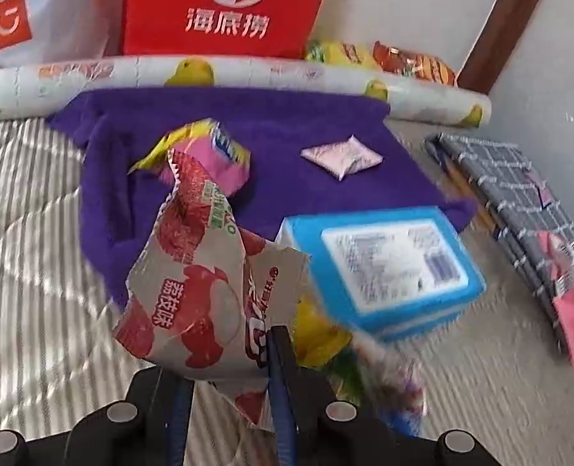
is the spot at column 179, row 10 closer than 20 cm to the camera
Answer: No.
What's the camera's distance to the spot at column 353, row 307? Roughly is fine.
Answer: 23 cm.
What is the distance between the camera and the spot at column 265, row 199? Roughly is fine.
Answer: 35 cm.
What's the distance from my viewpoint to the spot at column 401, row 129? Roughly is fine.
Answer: 55 cm.
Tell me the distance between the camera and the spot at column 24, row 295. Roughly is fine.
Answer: 22 cm.
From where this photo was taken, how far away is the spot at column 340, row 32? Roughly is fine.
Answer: 59 cm.
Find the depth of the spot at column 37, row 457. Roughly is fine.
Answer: 6 cm.
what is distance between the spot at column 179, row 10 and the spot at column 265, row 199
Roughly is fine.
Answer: 23 cm.
